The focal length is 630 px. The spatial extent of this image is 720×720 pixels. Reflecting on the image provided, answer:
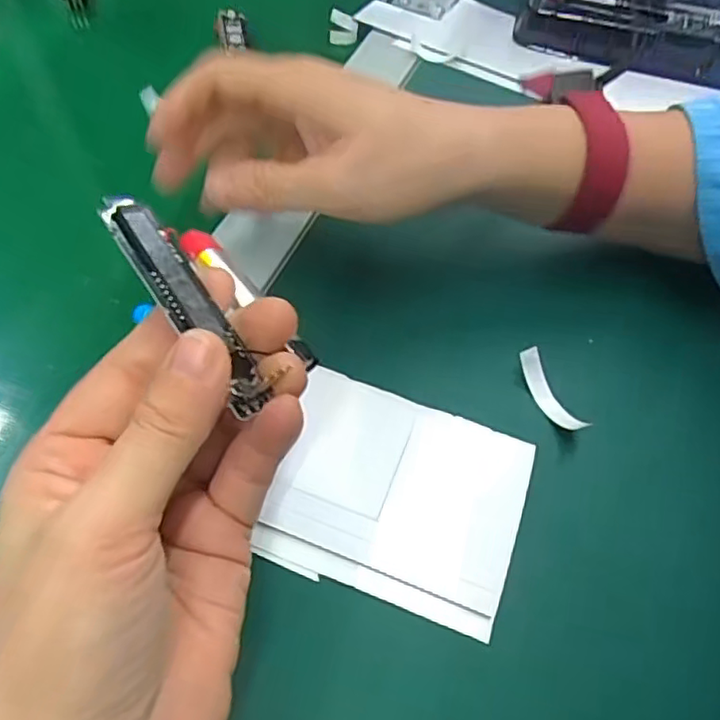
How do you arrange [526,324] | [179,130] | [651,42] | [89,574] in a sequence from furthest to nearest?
1. [651,42]
2. [526,324]
3. [179,130]
4. [89,574]

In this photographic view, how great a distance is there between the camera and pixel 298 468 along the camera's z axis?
0.248 metres

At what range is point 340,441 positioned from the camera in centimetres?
25.7

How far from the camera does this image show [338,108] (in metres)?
0.234

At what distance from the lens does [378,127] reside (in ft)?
0.766

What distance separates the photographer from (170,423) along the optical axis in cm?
14.9

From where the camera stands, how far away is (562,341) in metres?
0.291

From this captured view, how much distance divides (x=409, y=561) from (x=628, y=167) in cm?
18.2

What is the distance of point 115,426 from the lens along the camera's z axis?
0.175m

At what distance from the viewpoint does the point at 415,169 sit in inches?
9.36

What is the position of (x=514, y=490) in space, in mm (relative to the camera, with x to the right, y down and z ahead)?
(61, 52, 251)

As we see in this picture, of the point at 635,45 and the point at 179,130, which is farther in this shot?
the point at 635,45

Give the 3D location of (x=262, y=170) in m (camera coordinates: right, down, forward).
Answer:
(-0.038, -0.075, 0.249)

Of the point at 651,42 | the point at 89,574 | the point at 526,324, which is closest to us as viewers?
the point at 89,574

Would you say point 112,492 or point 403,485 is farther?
point 403,485

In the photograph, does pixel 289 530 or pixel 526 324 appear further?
pixel 526 324

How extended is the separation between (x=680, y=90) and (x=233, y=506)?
0.396 metres

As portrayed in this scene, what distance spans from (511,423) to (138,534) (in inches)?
6.60

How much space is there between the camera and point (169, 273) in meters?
0.169

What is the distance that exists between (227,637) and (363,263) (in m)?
0.193

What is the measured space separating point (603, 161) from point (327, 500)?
178 mm

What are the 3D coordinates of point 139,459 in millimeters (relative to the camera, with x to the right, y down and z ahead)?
(-50, 23, 144)

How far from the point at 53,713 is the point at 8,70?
74.5 cm
